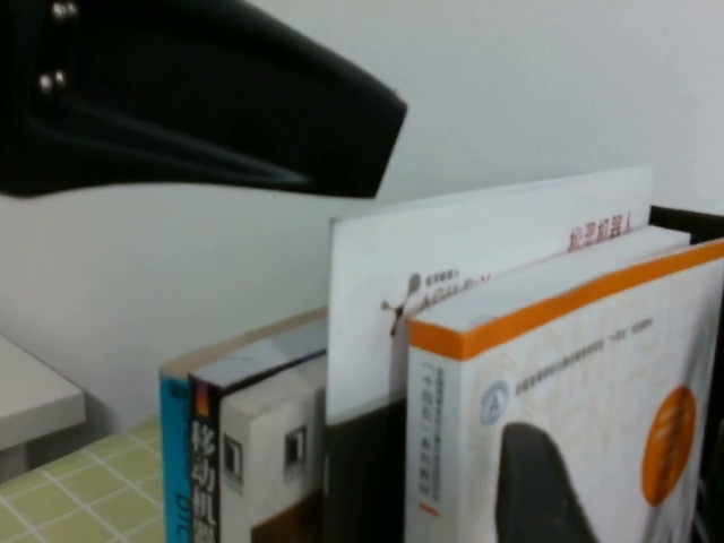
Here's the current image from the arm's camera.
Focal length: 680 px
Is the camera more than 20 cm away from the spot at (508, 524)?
No.
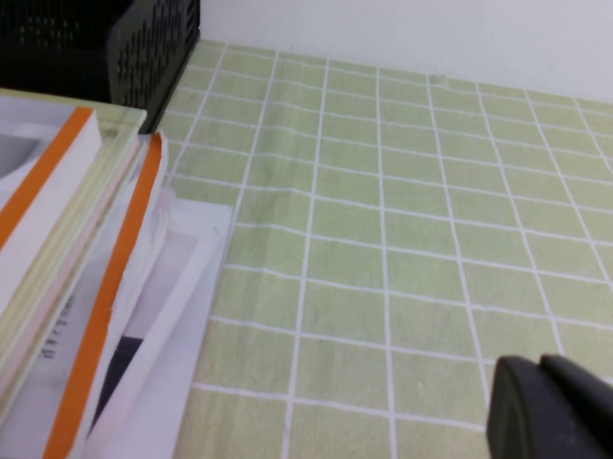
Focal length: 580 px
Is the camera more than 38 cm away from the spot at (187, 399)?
No.
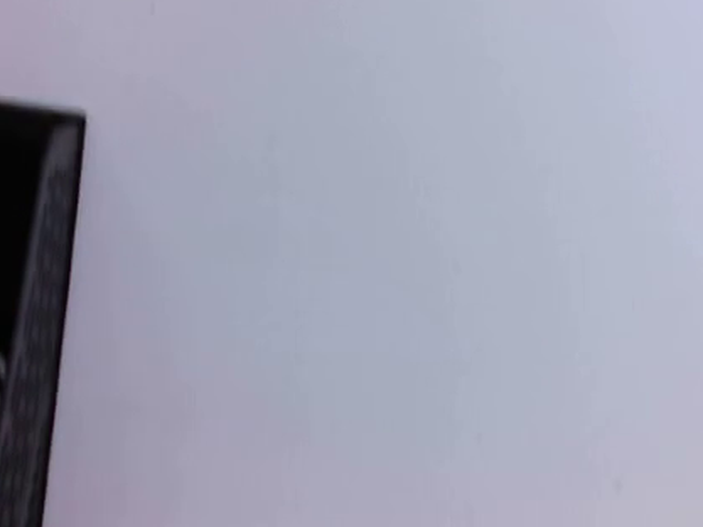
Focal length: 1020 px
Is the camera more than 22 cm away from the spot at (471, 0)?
Yes.
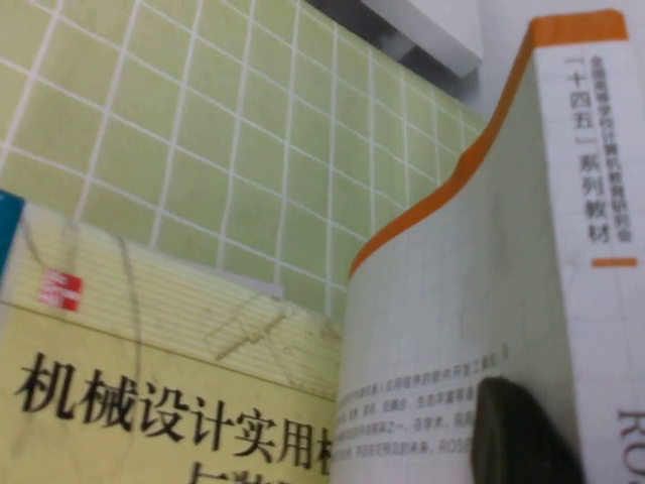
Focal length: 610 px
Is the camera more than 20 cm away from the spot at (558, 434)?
No.
